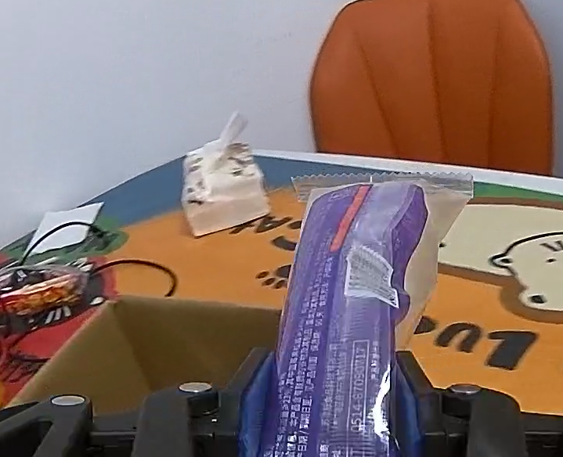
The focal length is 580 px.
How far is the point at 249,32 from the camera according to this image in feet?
3.346

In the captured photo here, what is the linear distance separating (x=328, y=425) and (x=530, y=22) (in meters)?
1.048

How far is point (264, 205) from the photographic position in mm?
634

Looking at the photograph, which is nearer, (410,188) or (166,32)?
(410,188)

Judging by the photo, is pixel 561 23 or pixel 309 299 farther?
pixel 561 23

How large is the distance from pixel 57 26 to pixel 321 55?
1.779 ft

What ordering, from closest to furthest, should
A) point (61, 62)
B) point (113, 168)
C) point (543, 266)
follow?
point (543, 266)
point (61, 62)
point (113, 168)

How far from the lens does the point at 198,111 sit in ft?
3.224

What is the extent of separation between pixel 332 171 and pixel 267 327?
1.462 ft

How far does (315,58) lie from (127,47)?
1.360ft

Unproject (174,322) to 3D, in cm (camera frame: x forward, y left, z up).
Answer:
(32.1, 6.0, -5.2)

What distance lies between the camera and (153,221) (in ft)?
2.343

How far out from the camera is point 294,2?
42.39 inches

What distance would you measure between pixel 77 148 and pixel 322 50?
53.8cm

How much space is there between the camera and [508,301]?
1.327 feet

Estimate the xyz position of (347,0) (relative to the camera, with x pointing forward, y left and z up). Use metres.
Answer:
(1.167, -0.133, 0.482)

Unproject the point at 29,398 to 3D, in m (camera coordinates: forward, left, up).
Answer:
(0.272, 0.130, -0.087)

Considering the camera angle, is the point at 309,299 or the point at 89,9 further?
the point at 89,9

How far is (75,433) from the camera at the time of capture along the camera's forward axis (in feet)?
0.274

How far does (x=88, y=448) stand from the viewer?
8.9 centimetres

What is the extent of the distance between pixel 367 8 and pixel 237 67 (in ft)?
1.052

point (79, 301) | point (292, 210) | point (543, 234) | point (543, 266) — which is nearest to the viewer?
point (543, 266)

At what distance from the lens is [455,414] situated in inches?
3.84
